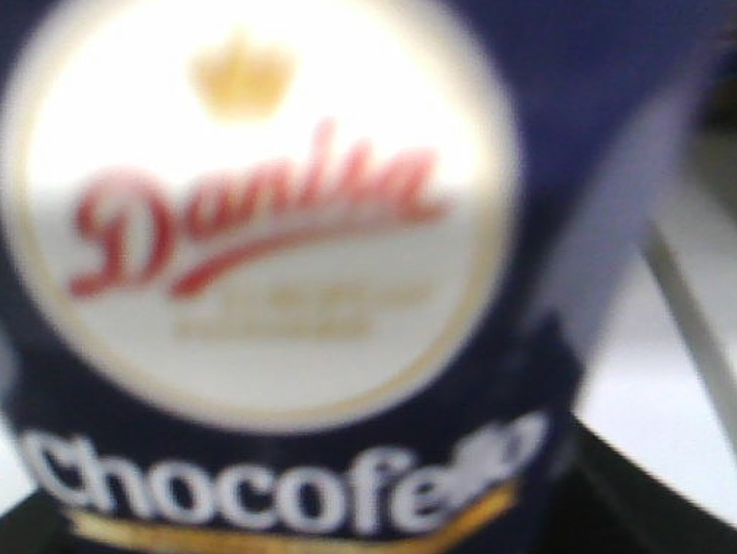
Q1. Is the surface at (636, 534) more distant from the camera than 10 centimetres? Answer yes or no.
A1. no

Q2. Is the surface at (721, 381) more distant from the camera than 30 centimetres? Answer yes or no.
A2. no

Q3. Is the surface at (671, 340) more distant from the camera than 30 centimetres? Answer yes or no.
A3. no

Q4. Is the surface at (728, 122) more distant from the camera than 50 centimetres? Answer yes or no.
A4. no

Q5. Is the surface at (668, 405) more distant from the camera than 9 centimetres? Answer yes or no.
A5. yes

